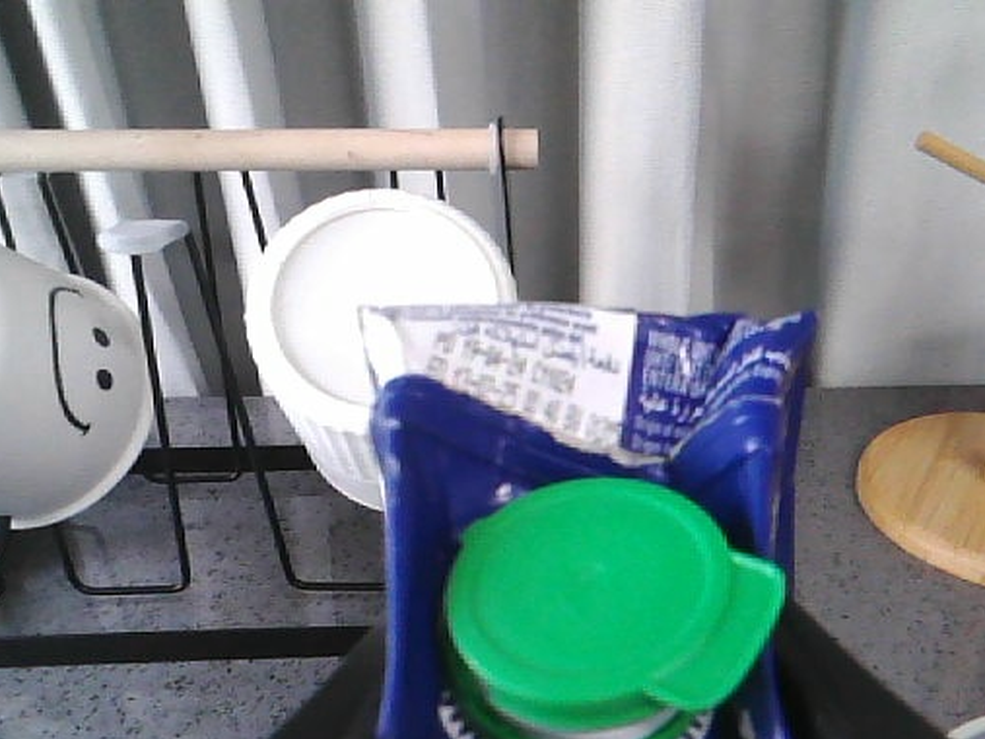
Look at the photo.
Input: From this vantage point, how far off is the green cap (centimeters)?
Output: 9.0 cm
Input: Wider than 2 cm? I mean the green cap. Yes or no?
Output: yes
